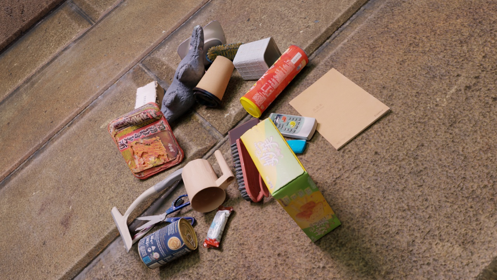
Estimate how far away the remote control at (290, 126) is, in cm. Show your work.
Edge pixels: (269, 117), (317, 123)
True size across the line of sight ≈ 12.0 cm
Size in the image = √((317 − 269)² + (123 − 117)²) = 48 px
Focal length ≈ 360 px
Distance = focal length × true size / size in the image = 360 × 12.0 / 48 = 90.0 cm
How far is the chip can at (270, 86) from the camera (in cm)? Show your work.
Edge pixels: (304, 50), (246, 111)
True size across the line of sight ≈ 22.6 cm
Size in the image = √((304 − 246)² + (111 − 50)²) = 84 px
Distance = focal length × true size / size in the image = 360 × 22.6 / 84 = 96.9 cm
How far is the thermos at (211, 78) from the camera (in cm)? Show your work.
Edge pixels: (222, 56), (203, 105)
True size across the line of sight ≈ 15.4 cm
Size in the image = √((222 − 203)² + (105 − 56)²) = 53 px
Distance = focal length × true size / size in the image = 360 × 15.4 / 53 = 104.6 cm
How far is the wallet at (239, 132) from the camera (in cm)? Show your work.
Edge pixels: (259, 119), (231, 148)
True size across the line of sight ≈ 10.4 cm
Size in the image = √((259 − 231)² + (148 − 119)²) = 40 px
Distance = focal length × true size / size in the image = 360 × 10.4 / 40 = 93.6 cm
